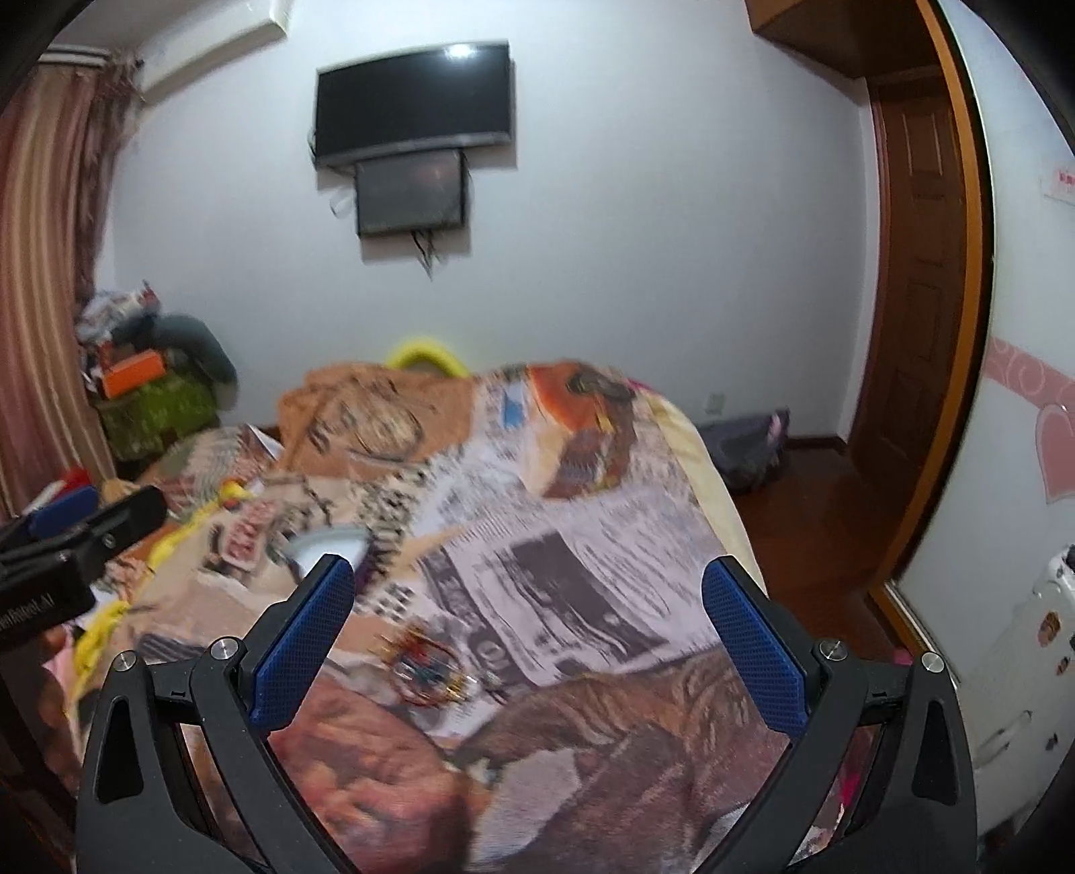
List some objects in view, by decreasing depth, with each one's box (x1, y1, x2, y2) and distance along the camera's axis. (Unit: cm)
yellow curved object: [386, 338, 470, 377], 149.5 cm
dark gray bag: [698, 409, 789, 494], 144.3 cm
yellow cloth: [644, 392, 767, 594], 56.2 cm

